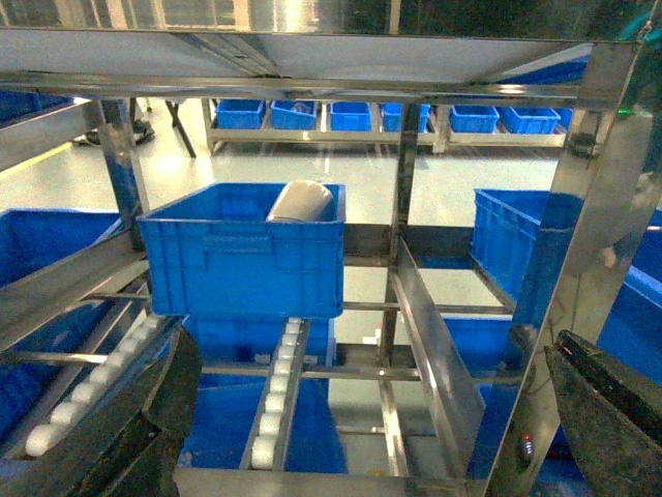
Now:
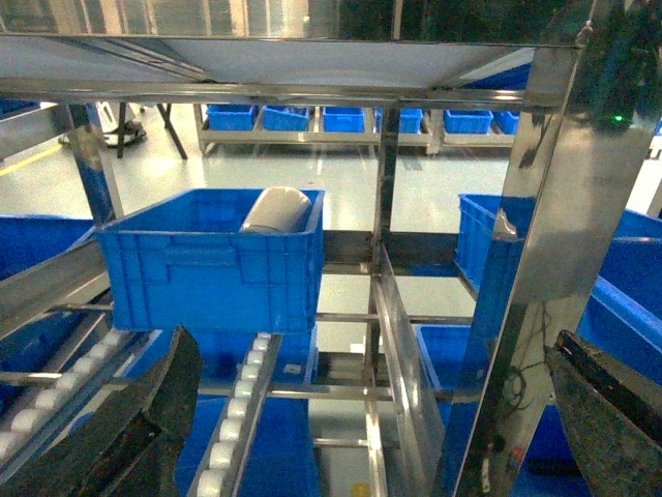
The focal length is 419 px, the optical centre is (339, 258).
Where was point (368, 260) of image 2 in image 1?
[385, 253]
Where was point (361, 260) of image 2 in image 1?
[377, 253]
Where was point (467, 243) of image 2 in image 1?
[483, 236]
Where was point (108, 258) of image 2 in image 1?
[149, 245]
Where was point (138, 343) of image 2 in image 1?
[173, 328]
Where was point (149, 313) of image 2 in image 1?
[186, 298]
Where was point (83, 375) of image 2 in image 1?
[128, 354]
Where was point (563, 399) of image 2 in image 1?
on the gripper
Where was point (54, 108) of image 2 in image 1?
[87, 104]
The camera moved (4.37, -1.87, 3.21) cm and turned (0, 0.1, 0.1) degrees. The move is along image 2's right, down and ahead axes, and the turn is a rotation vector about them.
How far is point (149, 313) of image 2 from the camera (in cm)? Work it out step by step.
In image 1: (186, 298)
Lens distortion: small
Without the rotation = (186, 298) rotated by (0, -0.1, -0.1) degrees = (185, 298)
Disparity in x = 185 − 149 = 36 px
Pixels from centre = 185 − 339 = -154 px
Depth = (focal length × move right − pixels from centre × move ahead) ÷ disparity = (419 × 4.37 − (-154) × 3.21) ÷ 36 = (1831.03 − (-494.34)) ÷ 36 = 2325.37 ÷ 36 = 64.6 cm
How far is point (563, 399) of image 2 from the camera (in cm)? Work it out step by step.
In image 1: it moves with the camera, so can't triangulate
Estimated depth ≈ 9.4 cm
